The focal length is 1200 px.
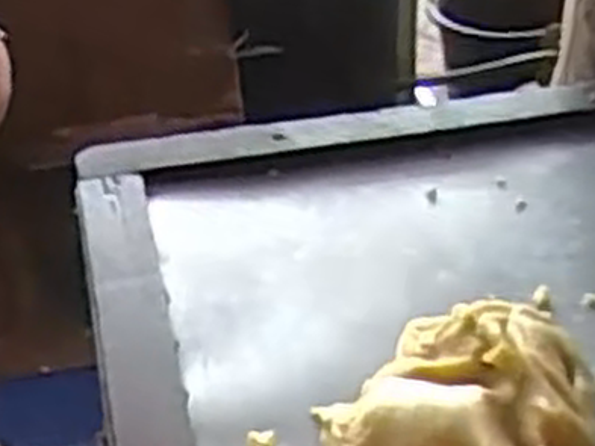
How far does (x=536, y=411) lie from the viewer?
0.528 meters

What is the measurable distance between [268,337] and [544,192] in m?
0.206

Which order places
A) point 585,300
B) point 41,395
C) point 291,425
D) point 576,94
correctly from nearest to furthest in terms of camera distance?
point 291,425 → point 585,300 → point 576,94 → point 41,395

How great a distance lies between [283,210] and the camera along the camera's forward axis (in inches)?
28.16

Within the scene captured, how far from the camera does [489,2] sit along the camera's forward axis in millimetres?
2297

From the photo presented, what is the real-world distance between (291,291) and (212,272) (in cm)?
4.5

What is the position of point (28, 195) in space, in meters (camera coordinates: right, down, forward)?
(-0.435, -0.044, 1.930)

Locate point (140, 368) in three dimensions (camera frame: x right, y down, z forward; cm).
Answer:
(-7.8, 7.2, 59.0)

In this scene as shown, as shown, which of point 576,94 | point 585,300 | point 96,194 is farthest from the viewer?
point 576,94

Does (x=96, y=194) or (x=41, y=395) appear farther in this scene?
(x=41, y=395)

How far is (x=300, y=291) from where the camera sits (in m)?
0.657

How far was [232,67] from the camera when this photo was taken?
199.6 cm

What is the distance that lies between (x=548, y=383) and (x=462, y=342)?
4.9 cm

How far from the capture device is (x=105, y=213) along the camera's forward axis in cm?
70.9

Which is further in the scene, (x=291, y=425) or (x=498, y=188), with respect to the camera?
(x=498, y=188)

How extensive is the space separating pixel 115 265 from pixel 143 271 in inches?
0.68

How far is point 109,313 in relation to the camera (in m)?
0.620

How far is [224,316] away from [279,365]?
0.052 metres

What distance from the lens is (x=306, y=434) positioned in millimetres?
566

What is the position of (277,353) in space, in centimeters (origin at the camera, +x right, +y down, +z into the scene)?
(-1.0, 6.5, 60.4)

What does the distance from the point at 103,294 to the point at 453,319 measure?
0.610ft

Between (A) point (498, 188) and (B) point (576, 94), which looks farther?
(B) point (576, 94)

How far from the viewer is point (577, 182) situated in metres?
0.730
